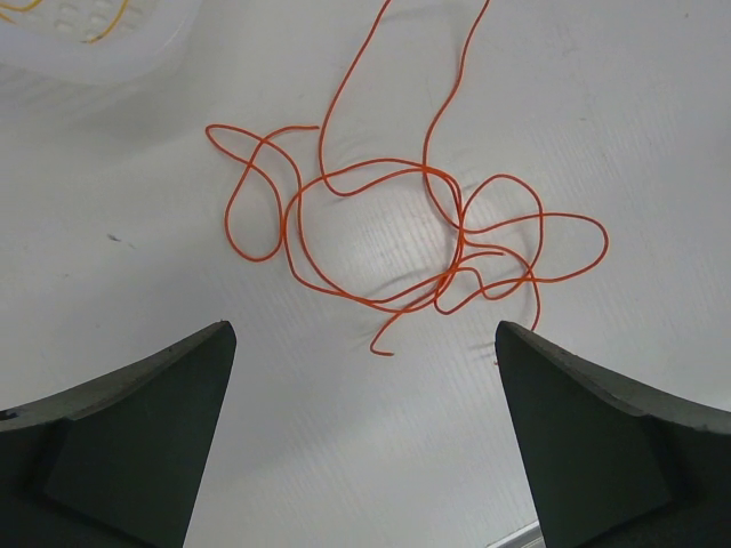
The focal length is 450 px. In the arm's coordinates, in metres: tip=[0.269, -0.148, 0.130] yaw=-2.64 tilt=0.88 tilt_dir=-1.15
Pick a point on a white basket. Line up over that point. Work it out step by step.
White basket: pixel (57, 74)
Going straight down, the gripper lands at: (330, 312)
Gap right in the image ≈ -0.150 m
Gap up in the image ≈ 0.135 m
Image right, in the arm's axes = (cos(yaw), sin(yaw)) = (cos(-2.64), sin(-2.64)) = (-0.877, -0.481)
Image up, in the arm's axes = (-sin(yaw), cos(yaw)) = (0.481, -0.877)
Move = gap right × image right + gap up × image up = -0.150 × (-0.877, -0.481) + 0.135 × (0.481, -0.877) = (0.196, -0.046) m
Goal = tip + move = (0.269, -0.148) + (0.196, -0.046) = (0.465, -0.194) m
Length of the move = √(0.196² + (-0.046)²) = 0.201 m
Lined up before the move (within 0.02 m)? 0.201 ≥ 0.02, so no
